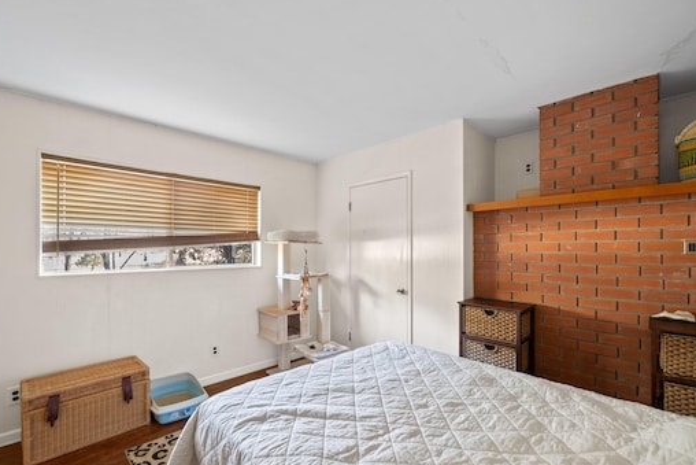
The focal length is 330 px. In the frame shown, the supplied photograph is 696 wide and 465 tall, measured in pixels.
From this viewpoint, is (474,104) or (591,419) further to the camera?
(474,104)

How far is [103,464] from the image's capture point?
189cm

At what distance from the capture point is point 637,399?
7.58ft

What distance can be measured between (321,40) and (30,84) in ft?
6.43

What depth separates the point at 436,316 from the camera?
3.03 metres

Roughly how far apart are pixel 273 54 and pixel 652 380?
2.91 meters

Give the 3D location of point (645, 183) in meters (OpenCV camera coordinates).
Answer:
(1.97, -0.31, 2.33)

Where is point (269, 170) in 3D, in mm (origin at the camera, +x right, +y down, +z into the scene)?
(-909, -681, 3725)

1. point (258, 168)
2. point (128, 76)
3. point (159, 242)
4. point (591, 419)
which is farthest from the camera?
point (258, 168)

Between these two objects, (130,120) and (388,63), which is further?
(130,120)

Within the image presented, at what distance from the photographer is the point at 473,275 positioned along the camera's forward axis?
3051 mm

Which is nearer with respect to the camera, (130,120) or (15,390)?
(15,390)

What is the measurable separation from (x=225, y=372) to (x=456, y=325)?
7.56ft

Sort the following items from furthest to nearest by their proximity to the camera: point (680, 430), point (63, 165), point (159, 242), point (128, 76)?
point (159, 242)
point (63, 165)
point (128, 76)
point (680, 430)

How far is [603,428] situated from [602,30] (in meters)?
1.88

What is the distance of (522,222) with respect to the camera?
285 centimetres

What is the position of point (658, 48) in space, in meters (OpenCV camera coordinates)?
(1.72, -1.01, 2.00)

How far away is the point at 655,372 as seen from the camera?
1964 mm

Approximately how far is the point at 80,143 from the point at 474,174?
326cm

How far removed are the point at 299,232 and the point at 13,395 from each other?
8.02 feet

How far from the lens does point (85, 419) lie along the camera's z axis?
204 centimetres

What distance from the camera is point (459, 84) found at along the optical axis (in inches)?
92.0

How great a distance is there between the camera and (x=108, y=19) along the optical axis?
5.13 ft
